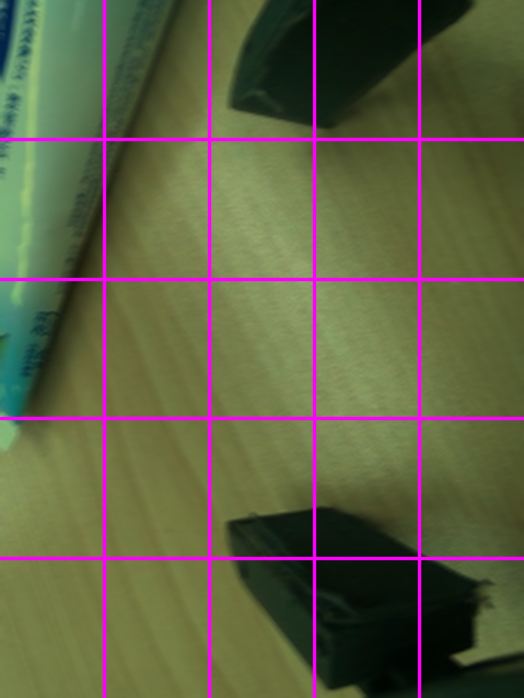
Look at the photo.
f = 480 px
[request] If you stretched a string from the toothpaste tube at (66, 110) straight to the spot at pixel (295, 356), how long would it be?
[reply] The distance is about 0.076 metres.
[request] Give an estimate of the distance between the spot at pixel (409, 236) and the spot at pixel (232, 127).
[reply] ~0.051 metres
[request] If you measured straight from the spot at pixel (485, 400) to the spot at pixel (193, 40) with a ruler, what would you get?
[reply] It comes to 0.111 metres.
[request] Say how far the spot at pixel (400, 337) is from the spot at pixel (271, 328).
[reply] The distance is about 0.029 metres.
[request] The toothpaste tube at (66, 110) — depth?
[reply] Somewhere near 0.106 metres.
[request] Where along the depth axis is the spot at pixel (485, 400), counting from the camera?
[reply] Depth: 0.091 metres.
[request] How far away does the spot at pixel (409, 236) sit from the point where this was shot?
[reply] About 0.097 metres.
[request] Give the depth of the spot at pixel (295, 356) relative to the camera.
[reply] That's 0.107 metres.
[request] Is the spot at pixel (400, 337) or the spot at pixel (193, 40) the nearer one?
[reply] The spot at pixel (400, 337) is the nearer one.
